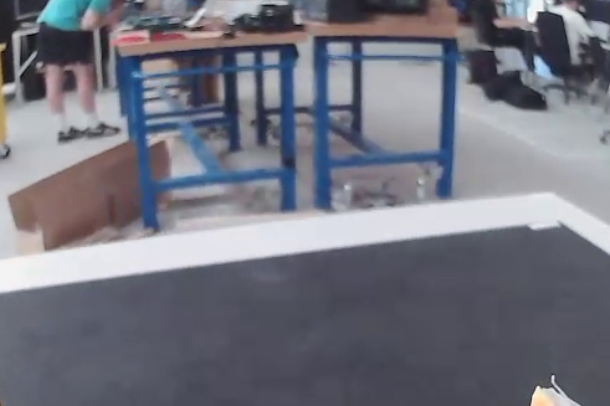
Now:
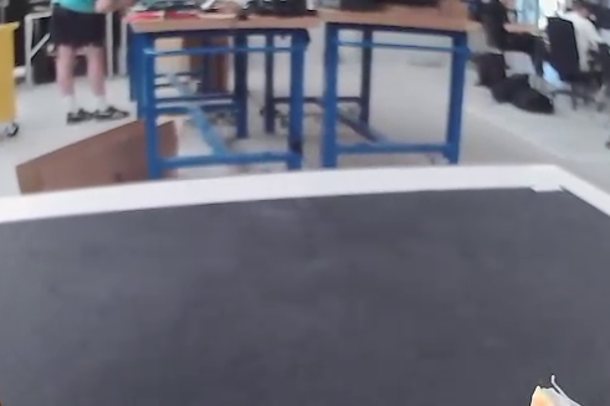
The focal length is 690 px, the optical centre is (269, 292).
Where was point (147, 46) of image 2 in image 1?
[134, 69]
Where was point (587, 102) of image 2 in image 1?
[579, 95]
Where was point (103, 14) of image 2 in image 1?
[90, 31]
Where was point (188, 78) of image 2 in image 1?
[177, 91]
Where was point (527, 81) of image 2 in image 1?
[519, 78]
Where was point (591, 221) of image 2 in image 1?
[589, 262]
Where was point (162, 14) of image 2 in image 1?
[147, 35]
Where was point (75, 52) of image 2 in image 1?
[63, 68]
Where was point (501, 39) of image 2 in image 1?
[491, 35]
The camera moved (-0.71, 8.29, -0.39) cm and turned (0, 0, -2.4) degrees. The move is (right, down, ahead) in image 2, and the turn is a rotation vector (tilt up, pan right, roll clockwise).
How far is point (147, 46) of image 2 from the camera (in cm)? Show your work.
Match in image 1: (134, 69)
Lens distortion: too large to triangulate
Depth by eye ≈ 274.5 cm
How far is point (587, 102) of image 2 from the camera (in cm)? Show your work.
Match in image 1: (579, 95)
Lens distortion: too large to triangulate
Depth by eye ≈ 638.4 cm
